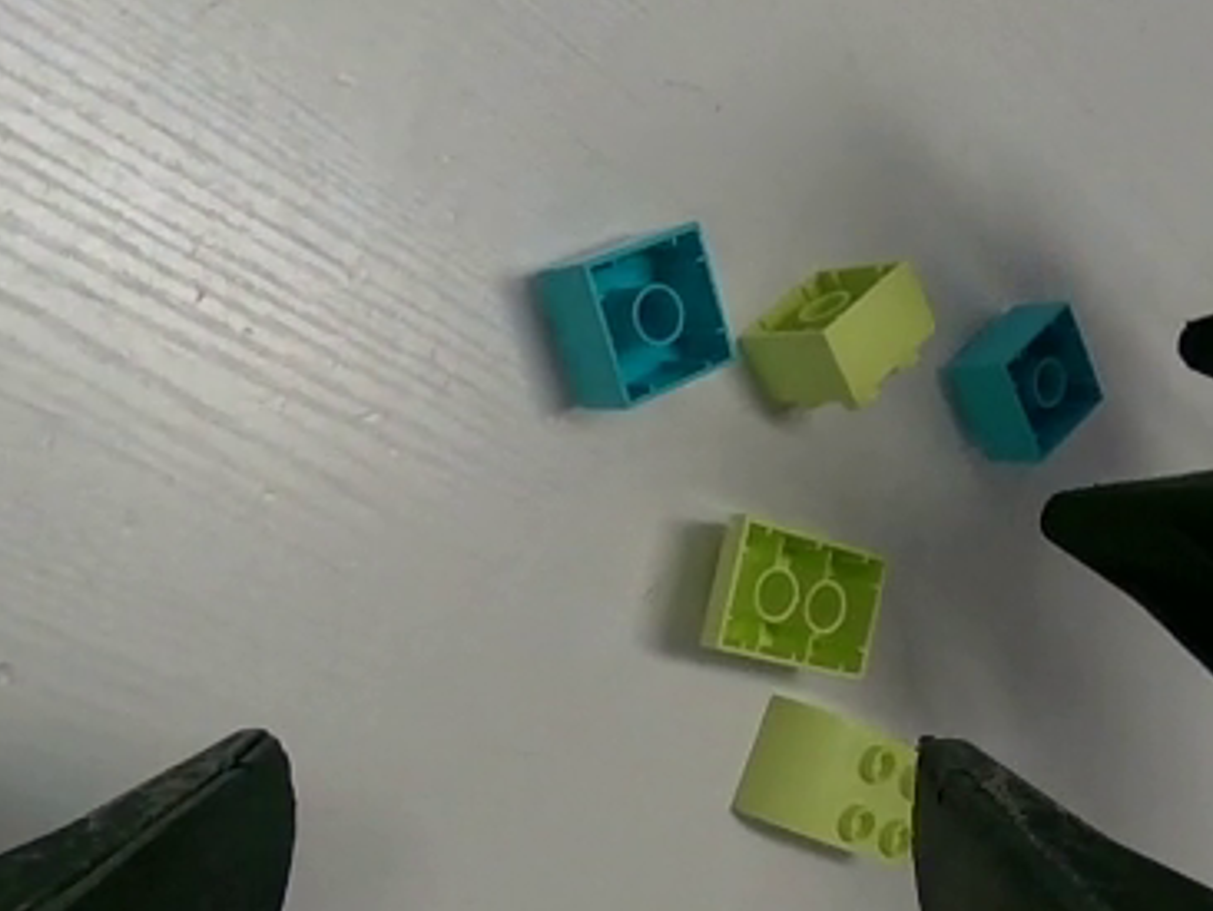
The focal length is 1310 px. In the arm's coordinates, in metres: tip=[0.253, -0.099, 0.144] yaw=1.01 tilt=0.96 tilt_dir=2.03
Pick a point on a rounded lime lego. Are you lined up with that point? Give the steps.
Rounded lime lego: at (826, 780)
Where the gripper would land if it went straight down: (214, 642)
Gap right in the image ≈ 0.147 m
Gap up in the image ≈ -0.044 m
Image right, in the arm's axes = (cos(yaw), sin(yaw)) = (cos(1.01), sin(1.01)) = (0.532, 0.847)
Image up, in the arm's axes = (-sin(yaw), cos(yaw)) = (-0.847, 0.532)
Move = gap right × image right + gap up × image up = 0.147 × (0.532, 0.847) + (-0.044) × (-0.847, 0.532) = (0.115, 0.101) m
New position = tip + move = (0.253, -0.099) + (0.115, 0.101) = (0.368, 0.002) m
Distance to move = √(0.115² + 0.101²) = 0.153 m
Lined up (within 0.02 m)? 0.153 ≥ 0.02, so no
